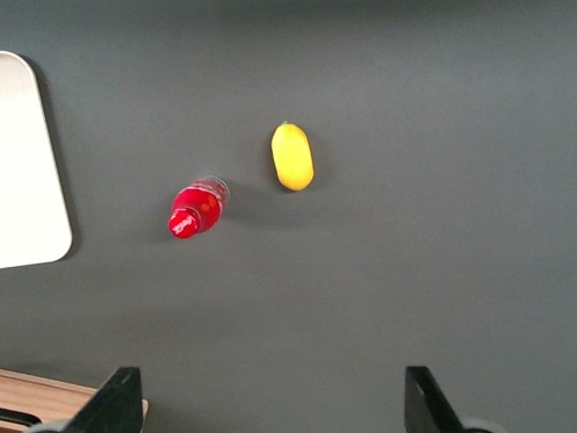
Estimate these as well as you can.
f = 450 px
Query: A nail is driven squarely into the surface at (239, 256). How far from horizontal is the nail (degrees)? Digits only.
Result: 90
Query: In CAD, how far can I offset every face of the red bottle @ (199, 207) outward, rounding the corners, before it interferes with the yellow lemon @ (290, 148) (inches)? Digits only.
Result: 2.5
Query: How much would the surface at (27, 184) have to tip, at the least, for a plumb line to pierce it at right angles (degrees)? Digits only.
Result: 0
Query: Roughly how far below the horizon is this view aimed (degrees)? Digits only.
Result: 79
